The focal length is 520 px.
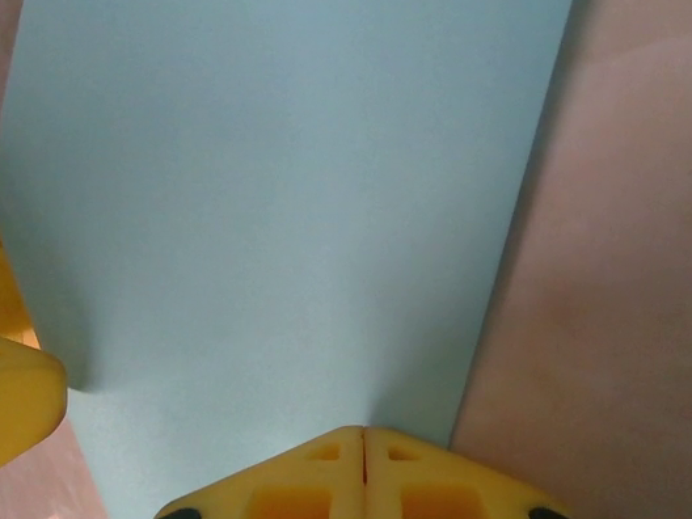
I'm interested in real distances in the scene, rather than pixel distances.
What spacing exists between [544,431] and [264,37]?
7.9 cm

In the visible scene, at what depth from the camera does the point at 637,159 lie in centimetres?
6.0

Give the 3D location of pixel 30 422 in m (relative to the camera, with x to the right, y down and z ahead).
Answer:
(-0.057, 0.030, 0.094)

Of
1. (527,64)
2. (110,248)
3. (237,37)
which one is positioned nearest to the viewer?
(527,64)

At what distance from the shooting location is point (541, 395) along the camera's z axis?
73 millimetres

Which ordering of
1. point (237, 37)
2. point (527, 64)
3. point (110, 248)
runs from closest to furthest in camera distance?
point (527, 64)
point (237, 37)
point (110, 248)

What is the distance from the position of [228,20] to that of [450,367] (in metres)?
0.073

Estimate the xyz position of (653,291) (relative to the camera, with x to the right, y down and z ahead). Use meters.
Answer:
(0.038, 0.004, 0.062)

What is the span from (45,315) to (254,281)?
0.059 metres

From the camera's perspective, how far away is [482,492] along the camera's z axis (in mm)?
68

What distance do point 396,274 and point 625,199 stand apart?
3.6 cm

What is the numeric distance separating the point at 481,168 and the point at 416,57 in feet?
0.063

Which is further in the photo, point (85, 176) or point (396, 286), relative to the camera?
point (85, 176)

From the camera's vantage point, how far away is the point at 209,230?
0.108 m

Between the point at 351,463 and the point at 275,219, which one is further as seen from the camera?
the point at 275,219

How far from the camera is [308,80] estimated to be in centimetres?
8.7

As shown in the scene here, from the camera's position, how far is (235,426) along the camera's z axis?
0.116m

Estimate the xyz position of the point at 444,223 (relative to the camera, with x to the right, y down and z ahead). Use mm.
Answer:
(15, -5, 77)

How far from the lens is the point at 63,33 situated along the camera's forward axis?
0.404 ft

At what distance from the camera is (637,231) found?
6.2 centimetres

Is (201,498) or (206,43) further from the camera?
(206,43)

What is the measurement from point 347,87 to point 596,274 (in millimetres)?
47

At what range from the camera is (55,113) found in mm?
127
